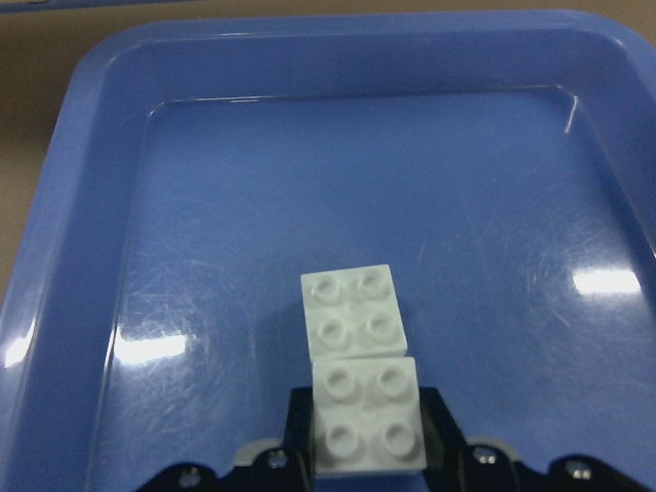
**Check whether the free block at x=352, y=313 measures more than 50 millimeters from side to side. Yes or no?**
no

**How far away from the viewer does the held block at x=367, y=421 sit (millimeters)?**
The held block at x=367, y=421 sits about 140 millimeters away.

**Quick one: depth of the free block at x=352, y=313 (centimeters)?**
Depth: 15.9 centimeters.

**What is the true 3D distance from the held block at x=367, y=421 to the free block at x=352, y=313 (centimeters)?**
3.5 centimeters

